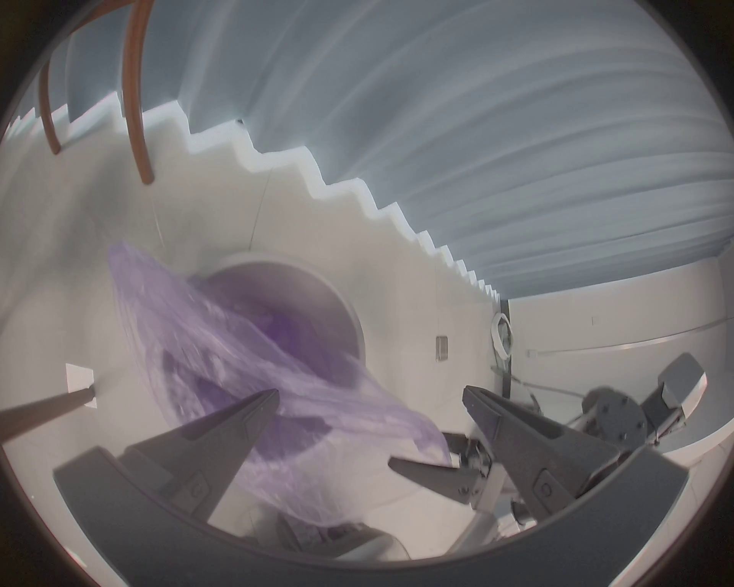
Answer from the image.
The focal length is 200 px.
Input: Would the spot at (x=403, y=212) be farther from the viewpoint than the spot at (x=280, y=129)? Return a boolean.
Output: true
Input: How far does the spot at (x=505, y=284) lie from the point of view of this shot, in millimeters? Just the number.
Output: 1338
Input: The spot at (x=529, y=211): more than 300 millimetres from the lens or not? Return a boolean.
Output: true
